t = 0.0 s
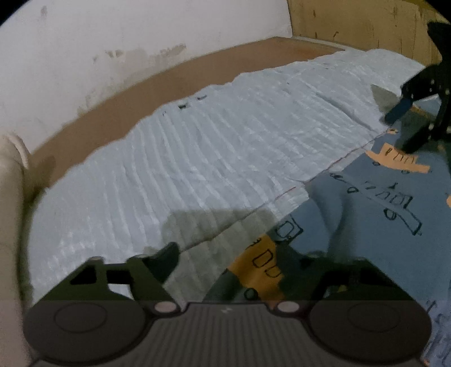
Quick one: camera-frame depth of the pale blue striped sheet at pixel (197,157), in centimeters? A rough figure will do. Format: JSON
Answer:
{"estimate_cm": 26}
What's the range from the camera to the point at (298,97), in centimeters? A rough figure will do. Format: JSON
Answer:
{"estimate_cm": 30}
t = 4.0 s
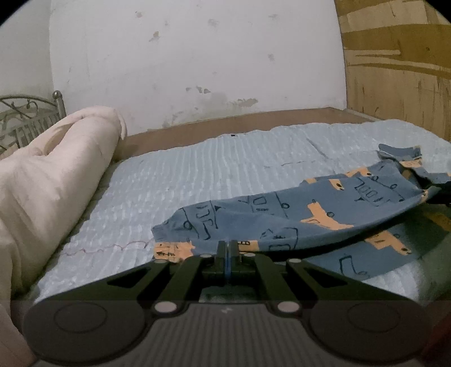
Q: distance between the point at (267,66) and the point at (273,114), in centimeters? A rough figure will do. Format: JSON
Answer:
{"estimate_cm": 38}
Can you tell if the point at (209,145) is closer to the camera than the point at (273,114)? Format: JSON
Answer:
{"estimate": true}
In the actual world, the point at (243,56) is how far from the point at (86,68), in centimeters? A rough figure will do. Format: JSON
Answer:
{"estimate_cm": 119}
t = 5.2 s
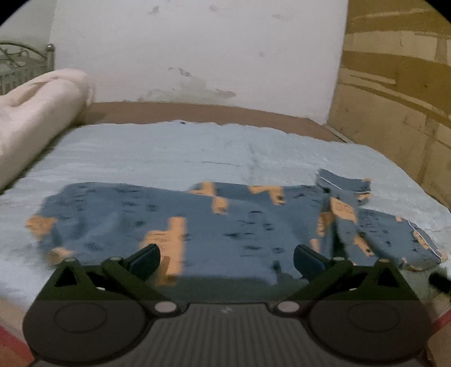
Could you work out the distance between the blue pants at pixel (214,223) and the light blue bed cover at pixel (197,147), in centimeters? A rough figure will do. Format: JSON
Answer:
{"estimate_cm": 29}
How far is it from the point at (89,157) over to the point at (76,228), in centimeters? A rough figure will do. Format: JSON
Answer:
{"estimate_cm": 27}
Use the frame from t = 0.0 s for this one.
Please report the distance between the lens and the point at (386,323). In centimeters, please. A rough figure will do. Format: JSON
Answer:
{"estimate_cm": 4}
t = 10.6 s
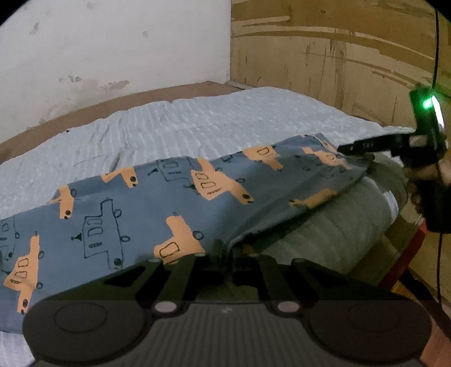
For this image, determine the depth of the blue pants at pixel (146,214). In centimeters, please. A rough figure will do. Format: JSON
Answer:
{"estimate_cm": 20}
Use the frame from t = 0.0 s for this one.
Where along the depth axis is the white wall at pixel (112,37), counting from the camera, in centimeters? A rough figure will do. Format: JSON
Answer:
{"estimate_cm": 69}
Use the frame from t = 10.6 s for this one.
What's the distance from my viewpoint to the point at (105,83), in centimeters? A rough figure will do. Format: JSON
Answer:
{"estimate_cm": 102}
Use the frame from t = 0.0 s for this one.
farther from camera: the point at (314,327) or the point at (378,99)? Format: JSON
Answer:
{"estimate": "point at (378,99)"}
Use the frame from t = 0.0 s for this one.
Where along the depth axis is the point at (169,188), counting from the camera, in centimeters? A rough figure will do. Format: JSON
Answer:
{"estimate_cm": 23}
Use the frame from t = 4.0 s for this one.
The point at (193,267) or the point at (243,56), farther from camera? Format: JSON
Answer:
{"estimate": "point at (243,56)"}
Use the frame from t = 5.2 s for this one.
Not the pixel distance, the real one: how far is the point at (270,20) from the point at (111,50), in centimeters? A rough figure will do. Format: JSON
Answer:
{"estimate_cm": 113}
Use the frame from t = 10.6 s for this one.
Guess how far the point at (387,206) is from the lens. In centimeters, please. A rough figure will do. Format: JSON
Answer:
{"estimate_cm": 21}
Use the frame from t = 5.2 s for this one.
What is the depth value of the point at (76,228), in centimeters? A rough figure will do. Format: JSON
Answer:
{"estimate_cm": 19}
